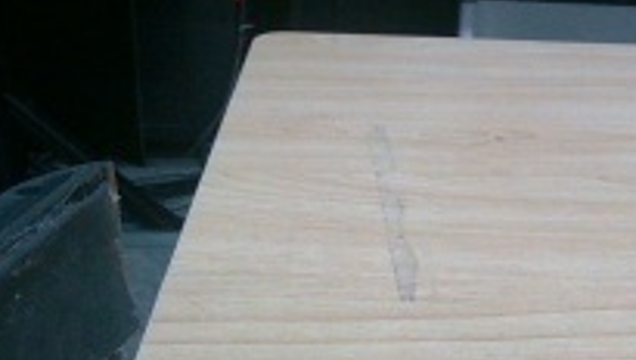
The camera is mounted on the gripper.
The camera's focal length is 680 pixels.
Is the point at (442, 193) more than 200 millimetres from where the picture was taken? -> Yes.
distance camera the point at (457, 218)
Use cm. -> 27.0 centimetres.
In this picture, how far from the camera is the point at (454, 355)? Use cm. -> 20.0 centimetres.
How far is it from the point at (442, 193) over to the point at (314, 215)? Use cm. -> 5.8 centimetres.
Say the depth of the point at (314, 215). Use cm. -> 27.2 centimetres.
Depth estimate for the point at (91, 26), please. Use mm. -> 1244 millimetres.
